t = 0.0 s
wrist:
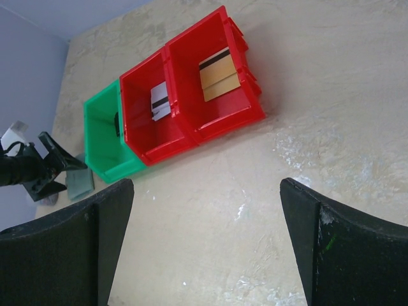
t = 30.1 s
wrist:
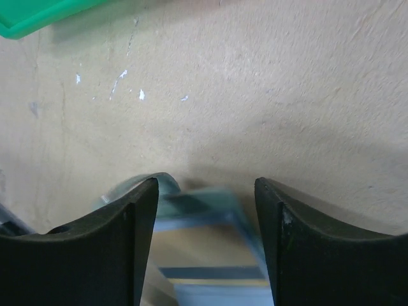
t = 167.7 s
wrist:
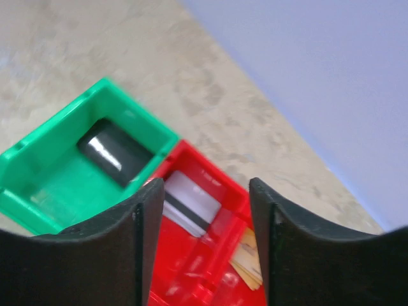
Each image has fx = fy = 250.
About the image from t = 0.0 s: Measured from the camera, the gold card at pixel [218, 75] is 17.4 in away.
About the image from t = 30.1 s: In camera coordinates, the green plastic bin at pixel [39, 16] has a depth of 6.3 in.
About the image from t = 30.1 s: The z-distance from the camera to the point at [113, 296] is 3.3 in.
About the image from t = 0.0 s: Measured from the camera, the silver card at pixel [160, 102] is 19.8 in away.
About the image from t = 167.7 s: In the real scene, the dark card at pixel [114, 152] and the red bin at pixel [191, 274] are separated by 7.5 in, point to point.
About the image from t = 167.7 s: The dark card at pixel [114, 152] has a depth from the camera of 13.5 in.
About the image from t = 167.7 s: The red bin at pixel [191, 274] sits 12.3 in from the camera.
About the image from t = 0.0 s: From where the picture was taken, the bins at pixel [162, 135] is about 19.7 in away.
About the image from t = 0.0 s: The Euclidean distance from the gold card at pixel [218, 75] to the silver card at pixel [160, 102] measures 5.2 in.
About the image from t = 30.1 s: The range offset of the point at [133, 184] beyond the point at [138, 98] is 1.1 in.
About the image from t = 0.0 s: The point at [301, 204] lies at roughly 4.6 in from the camera.
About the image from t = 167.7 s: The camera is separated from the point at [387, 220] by 20.5 in.
